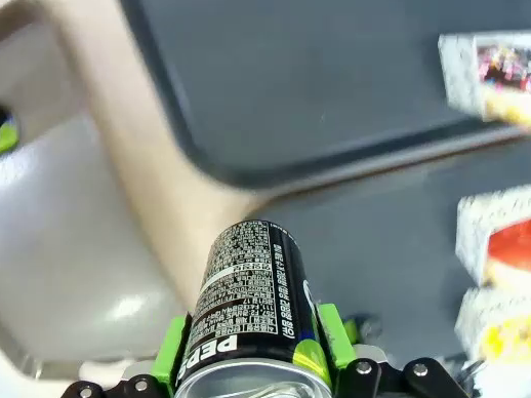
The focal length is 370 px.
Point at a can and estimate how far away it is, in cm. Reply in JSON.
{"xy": [252, 382], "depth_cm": 9.7}
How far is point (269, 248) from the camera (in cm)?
16.0
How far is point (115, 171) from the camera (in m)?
0.29
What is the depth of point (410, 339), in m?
0.35
